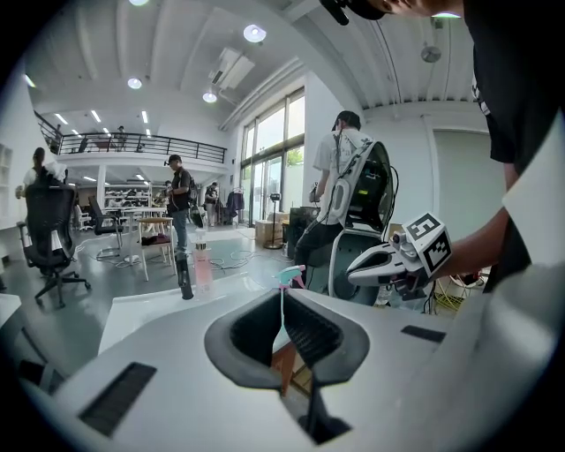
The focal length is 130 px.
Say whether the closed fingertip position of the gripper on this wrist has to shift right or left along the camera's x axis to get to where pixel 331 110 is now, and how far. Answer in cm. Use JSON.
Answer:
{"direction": "right", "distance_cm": 104.6}

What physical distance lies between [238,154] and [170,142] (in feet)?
10.006

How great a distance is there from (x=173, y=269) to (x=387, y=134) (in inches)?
148.54

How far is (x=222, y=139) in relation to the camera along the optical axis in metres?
5.626

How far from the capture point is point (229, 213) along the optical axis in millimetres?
5172

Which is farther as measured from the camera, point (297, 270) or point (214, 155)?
point (214, 155)

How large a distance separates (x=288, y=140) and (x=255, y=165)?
1.810 metres

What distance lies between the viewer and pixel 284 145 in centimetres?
357.2

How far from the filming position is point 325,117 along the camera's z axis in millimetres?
2379

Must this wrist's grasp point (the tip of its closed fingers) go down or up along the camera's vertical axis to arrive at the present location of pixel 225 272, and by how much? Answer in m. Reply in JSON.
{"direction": "down", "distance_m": 0.571}

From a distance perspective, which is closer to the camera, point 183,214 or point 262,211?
point 183,214

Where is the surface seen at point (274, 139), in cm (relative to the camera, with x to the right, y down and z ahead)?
(-24.0, -287.2, 402.5)

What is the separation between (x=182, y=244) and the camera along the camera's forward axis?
6.172ft

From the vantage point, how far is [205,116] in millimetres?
4712

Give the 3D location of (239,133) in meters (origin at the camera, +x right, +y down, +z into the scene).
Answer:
(-1.888, -4.054, 5.133)

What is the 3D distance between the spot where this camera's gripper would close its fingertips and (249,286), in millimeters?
549

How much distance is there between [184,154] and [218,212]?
3024 millimetres

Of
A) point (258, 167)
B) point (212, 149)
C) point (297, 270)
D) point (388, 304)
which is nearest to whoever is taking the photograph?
point (297, 270)

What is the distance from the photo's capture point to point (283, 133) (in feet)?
11.817

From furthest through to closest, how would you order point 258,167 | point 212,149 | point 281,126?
point 212,149, point 258,167, point 281,126

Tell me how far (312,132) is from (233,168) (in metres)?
3.906

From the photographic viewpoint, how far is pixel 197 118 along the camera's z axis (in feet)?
14.814

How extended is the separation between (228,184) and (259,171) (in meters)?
1.926

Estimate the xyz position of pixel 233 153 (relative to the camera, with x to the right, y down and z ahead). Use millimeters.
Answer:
(-2166, -3194, 5353)

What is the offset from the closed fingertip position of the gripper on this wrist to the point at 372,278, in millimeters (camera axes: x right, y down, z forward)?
(149, 40, 87)

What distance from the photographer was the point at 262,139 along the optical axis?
4.507m

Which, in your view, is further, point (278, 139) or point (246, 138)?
point (246, 138)
